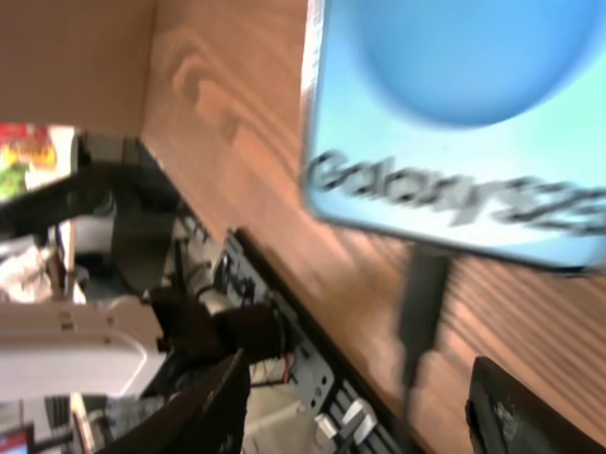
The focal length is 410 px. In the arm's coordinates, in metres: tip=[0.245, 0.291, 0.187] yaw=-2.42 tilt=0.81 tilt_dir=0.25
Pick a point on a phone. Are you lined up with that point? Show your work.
Phone: pixel (487, 102)
Where the gripper would land if lowered straight down: (592, 263)
Offset right in the image ≈ 0.026 m (measured in the arm's xy plane; from this camera angle, the point appears left of the landing spot)
Offset up in the image ≈ 0.060 m
Image right, in the arm's axes = (cos(yaw), sin(yaw)) = (cos(-2.42), sin(-2.42)) = (-0.751, -0.661)
Image up, in the arm's axes = (-sin(yaw), cos(yaw)) = (0.661, -0.751)
Move = offset right × image right + offset up × image up = 0.026 × (-0.751, -0.661) + 0.060 × (0.661, -0.751) = (0.020, -0.062) m
New position = tip + move = (0.245, 0.291) + (0.020, -0.062) = (0.265, 0.229) m
Distance to move = √(0.020² + (-0.062)²) = 0.065 m
Lined up (within 0.02 m)? 0.065 ≥ 0.02, so no
